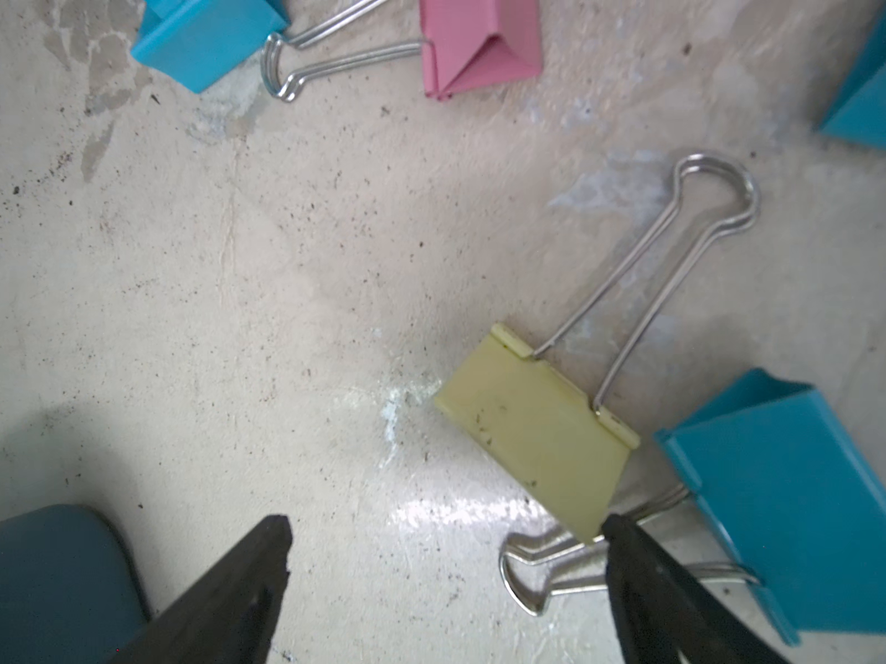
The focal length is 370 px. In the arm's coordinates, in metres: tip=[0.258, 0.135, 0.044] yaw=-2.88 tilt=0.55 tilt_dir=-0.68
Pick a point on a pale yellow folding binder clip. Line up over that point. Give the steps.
Pale yellow folding binder clip: at (550, 434)
Going straight down, the gripper lands at: (481, 486)
Gap right in the picture ≈ 0.024 m
Gap up in the picture ≈ 0.024 m
Picture right, in the arm's axes = (cos(yaw), sin(yaw)) = (cos(-2.88), sin(-2.88)) = (-0.966, -0.259)
Picture up, in the arm's axes = (-sin(yaw), cos(yaw)) = (0.259, -0.966)
Move = gap right × picture right + gap up × picture up = 0.024 × (-0.966, -0.259) + 0.024 × (0.259, -0.966) = (-0.017, -0.029) m
Goal = tip + move = (0.258, 0.135) + (-0.017, -0.029) = (0.241, 0.106) m
Length of the move = √((-0.017)² + (-0.029)²) = 0.034 m
Lined up already (within 0.02 m)? 0.034 ≥ 0.02, so no
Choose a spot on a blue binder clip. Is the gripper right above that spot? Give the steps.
Blue binder clip: at (195, 35)
Going straight down, the gripper lands at: (481, 486)
Gap right in the picture ≈ -0.096 m
Gap up in the picture ≈ 0.145 m
Picture right, in the arm's axes = (cos(yaw), sin(yaw)) = (cos(-2.88), sin(-2.88)) = (-0.966, -0.259)
Picture up, in the arm's axes = (-sin(yaw), cos(yaw)) = (0.259, -0.966)
Move = gap right × picture right + gap up × picture up = -0.096 × (-0.966, -0.259) + 0.145 × (0.259, -0.966) = (0.130, -0.115) m
Goal = tip + move = (0.258, 0.135) + (0.130, -0.115) = (0.388, 0.020) m
Length of the move = √(0.130² + (-0.115)²) = 0.174 m
Lined up (within 0.02 m)? 0.174 ≥ 0.02, so no
